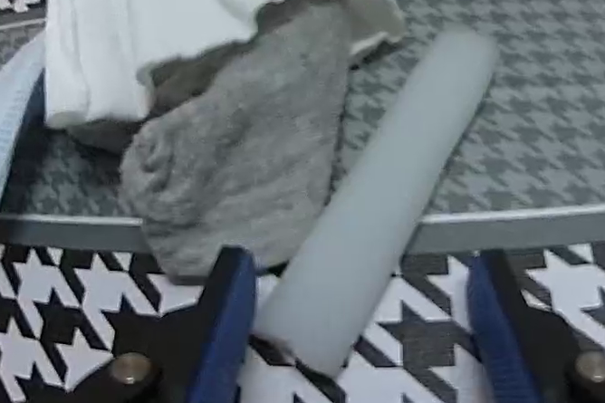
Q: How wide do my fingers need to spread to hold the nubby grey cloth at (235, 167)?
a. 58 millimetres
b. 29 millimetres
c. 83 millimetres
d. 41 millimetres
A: d.
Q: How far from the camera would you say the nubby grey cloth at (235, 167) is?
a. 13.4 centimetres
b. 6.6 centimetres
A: a.
